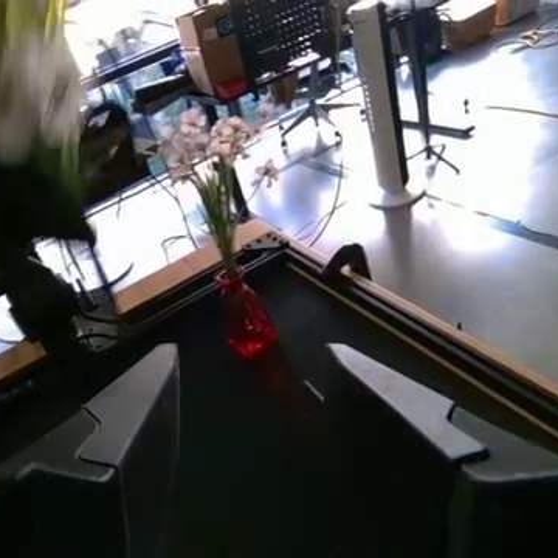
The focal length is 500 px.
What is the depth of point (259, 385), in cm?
60.3
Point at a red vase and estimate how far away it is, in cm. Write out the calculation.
Location: (251, 334)
Edges: (220, 274), (259, 353)
Span in the image = sqrt((259 - 220)**2 + (353 - 274)**2) = 88 px
Actual span ~ 11.5 cm
Distance = focal length * actual span / span in the image = 500 * 11.5 / 88 = 65.3 cm
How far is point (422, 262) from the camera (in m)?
2.134
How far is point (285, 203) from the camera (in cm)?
300.9
